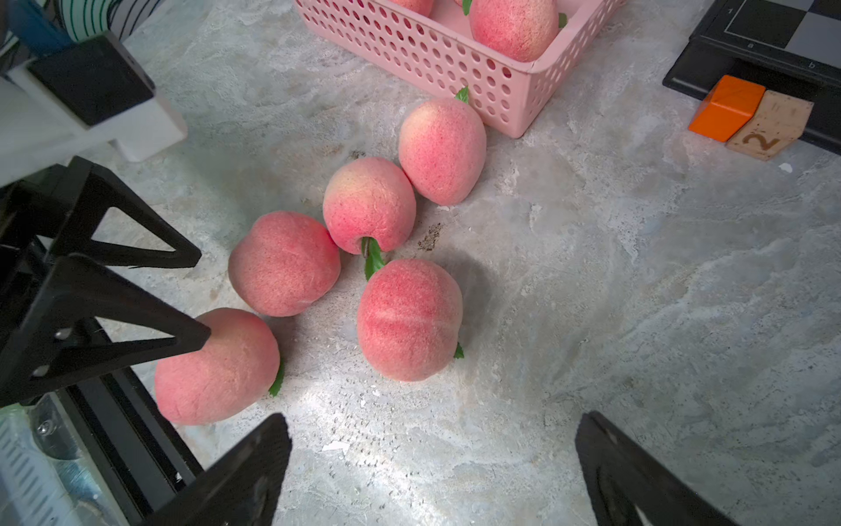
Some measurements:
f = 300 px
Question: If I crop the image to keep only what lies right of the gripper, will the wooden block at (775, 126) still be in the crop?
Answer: yes

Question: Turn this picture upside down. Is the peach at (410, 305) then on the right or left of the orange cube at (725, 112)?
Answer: right

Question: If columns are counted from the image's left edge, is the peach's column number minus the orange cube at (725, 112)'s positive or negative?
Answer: negative

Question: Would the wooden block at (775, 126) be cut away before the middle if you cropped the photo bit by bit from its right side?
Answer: yes

